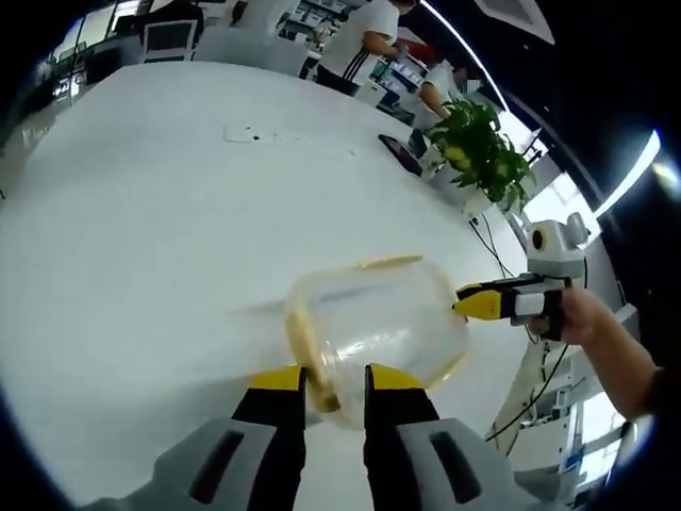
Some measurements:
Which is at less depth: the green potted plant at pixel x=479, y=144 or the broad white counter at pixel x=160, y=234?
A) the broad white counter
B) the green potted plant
A
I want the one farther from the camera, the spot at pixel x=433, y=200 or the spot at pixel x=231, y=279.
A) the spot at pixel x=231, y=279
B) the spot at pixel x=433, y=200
B
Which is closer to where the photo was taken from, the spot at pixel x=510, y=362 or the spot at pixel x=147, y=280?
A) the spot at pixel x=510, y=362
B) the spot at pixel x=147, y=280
B
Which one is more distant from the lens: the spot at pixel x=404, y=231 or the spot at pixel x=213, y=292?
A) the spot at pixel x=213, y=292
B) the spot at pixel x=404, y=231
B
